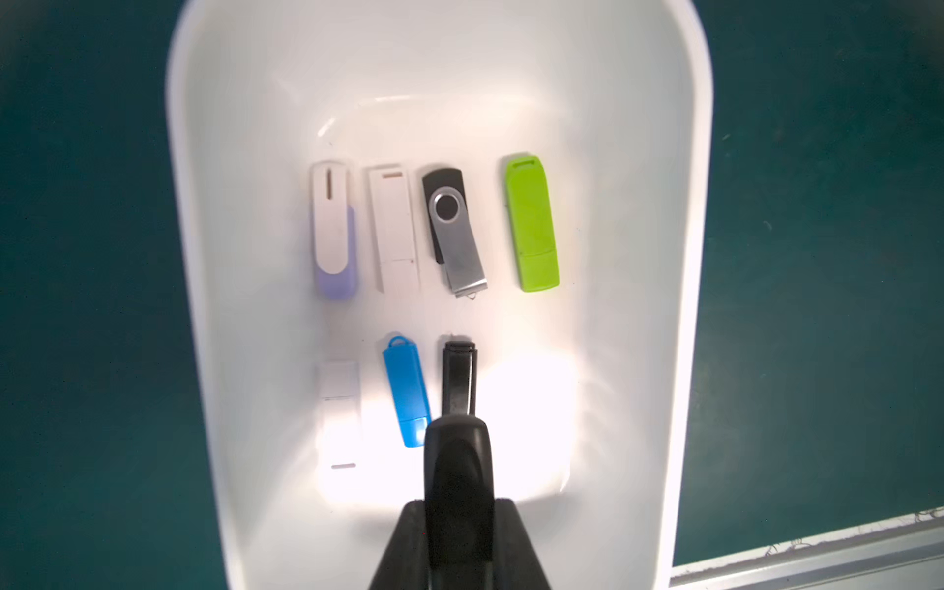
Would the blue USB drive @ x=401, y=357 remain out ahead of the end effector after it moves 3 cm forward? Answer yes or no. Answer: yes
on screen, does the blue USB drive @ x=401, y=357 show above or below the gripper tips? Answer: above
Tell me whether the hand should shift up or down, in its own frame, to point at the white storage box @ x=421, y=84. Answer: up
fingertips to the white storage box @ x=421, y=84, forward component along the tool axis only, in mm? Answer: 105 mm
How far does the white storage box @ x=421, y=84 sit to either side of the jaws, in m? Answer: 0.020 m to the left
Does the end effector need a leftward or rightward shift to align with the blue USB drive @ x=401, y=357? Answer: left
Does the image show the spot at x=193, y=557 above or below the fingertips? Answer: below
